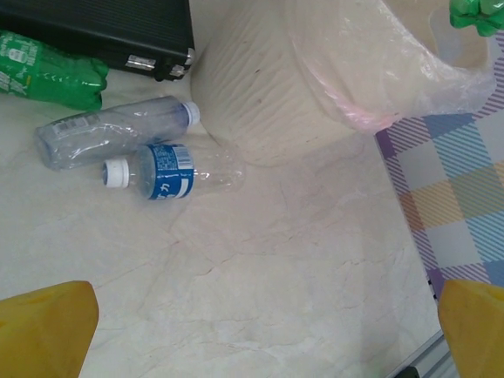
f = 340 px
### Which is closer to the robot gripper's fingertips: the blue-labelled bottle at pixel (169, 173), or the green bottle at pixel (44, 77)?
The blue-labelled bottle.

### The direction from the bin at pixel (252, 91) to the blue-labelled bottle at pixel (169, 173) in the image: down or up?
Down.

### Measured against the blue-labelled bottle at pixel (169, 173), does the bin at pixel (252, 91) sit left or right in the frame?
Right.

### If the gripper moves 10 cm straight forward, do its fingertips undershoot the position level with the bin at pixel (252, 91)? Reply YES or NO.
YES.

